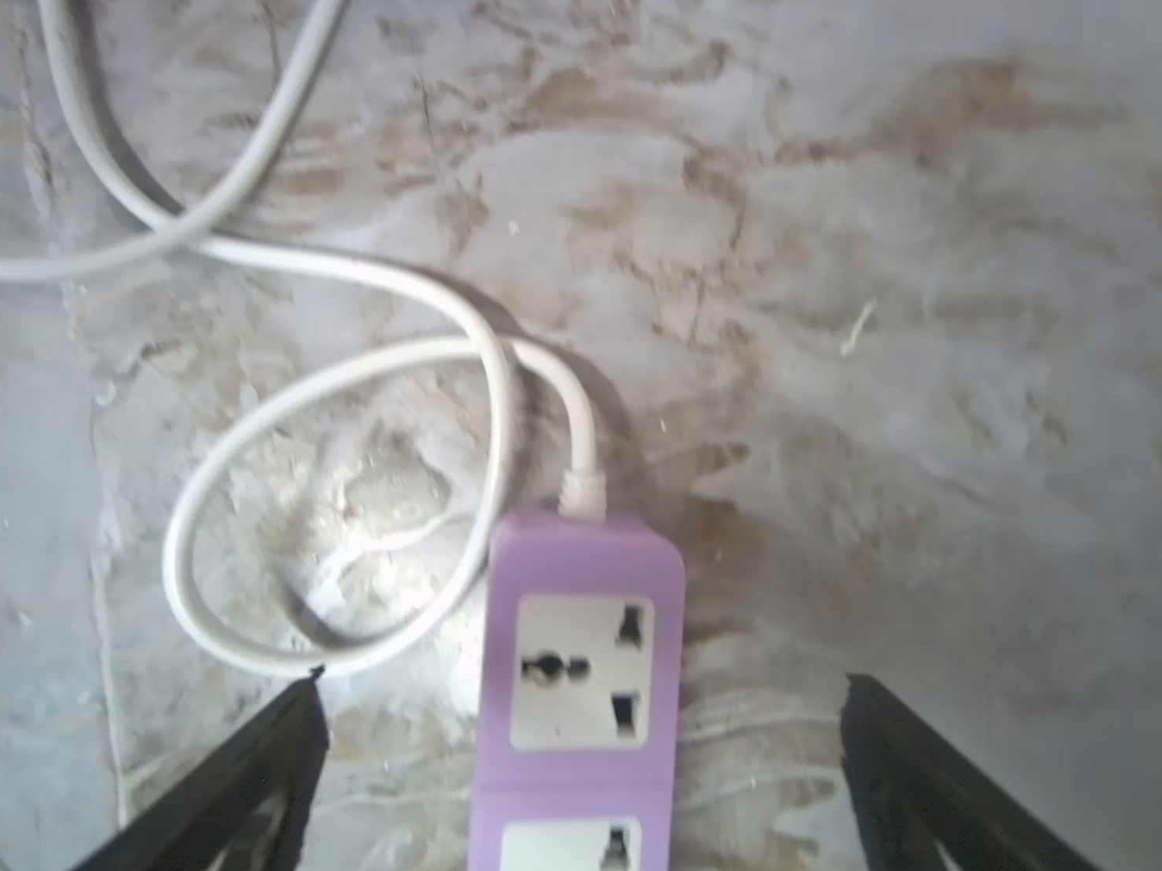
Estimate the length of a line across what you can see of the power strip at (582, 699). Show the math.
True size ≈ 4.6 cm
Edge pixels: (481, 692), (677, 706)
Size in pixels = √((677 − 481)² + (706 − 692)²) = 196 px
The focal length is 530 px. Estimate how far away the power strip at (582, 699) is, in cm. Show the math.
Depth = focal length × true size ÷ size in pixels = 530 × 4.6 ÷ 196 = 12.4 cm
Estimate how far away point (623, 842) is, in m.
0.126
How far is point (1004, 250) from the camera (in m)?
0.154
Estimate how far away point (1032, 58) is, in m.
0.156
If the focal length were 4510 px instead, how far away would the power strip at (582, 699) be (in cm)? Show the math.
Depth = focal length × true size ÷ size in pixels = 4510 × 4.6 ÷ 196 = 105.8 cm
